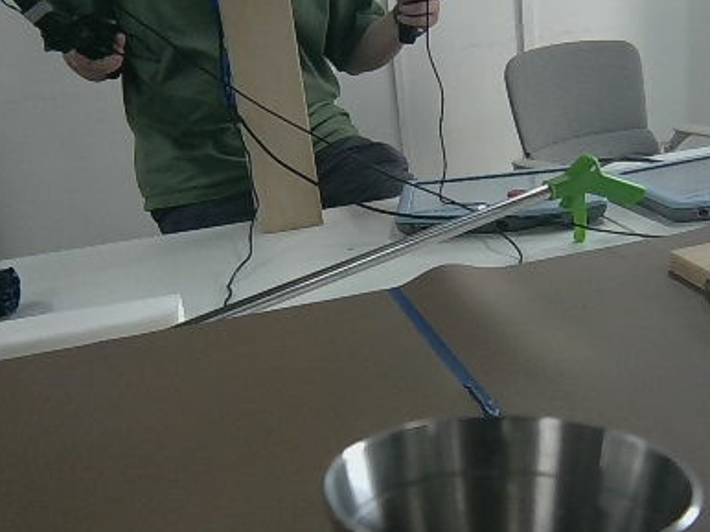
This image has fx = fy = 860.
[request] which one closer to camera, the surface at (x=315, y=34) or the surface at (x=74, y=321)?
[reply] surface at (x=74, y=321)
[request] What depth would a depth sensor at the camera report for the surface at (x=179, y=194)? (Unit: inches) Number only.
[reply] 62.3
[request] Not the pixel distance, the real one: how far is the surface at (x=74, y=321) from the surface at (x=179, y=194)? (Unit: inches) Number only.
[reply] 25.6
